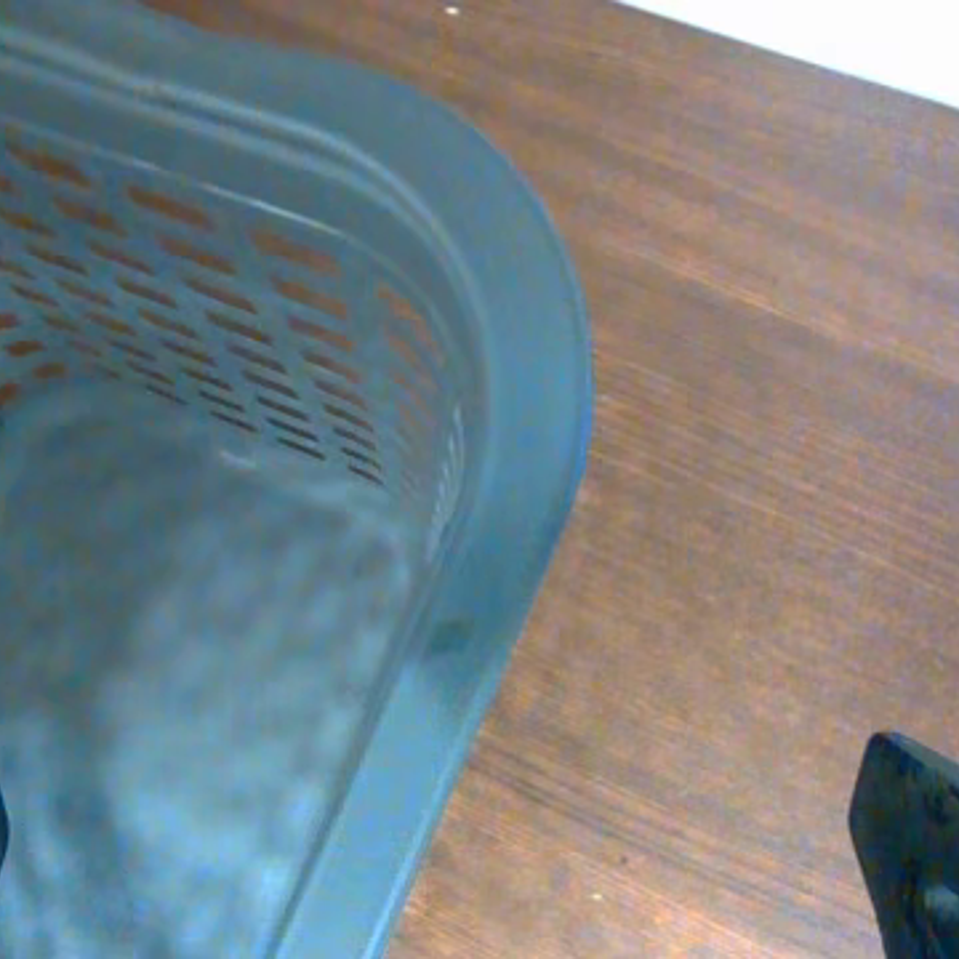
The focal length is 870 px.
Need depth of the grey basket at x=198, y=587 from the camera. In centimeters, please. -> The grey basket lies at roughly 40.8 cm from the camera.
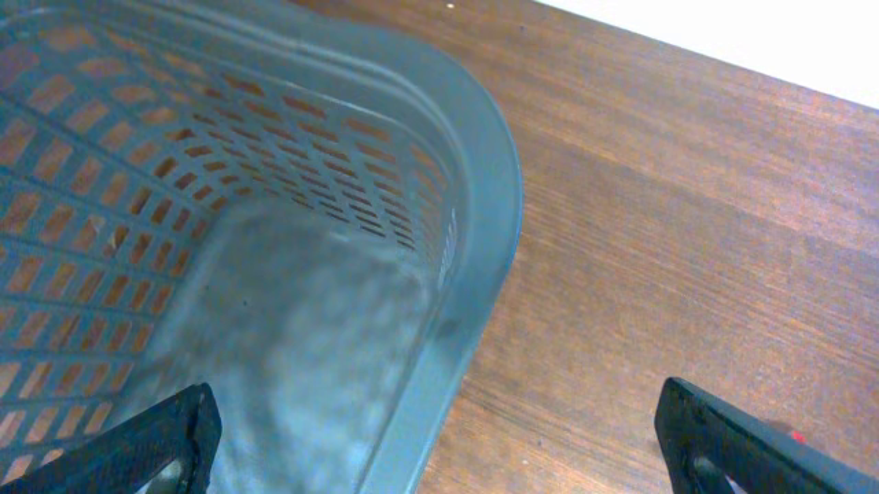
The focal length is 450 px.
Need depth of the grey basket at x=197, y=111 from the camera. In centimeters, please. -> The grey basket lies at roughly 29.3 cm from the camera.
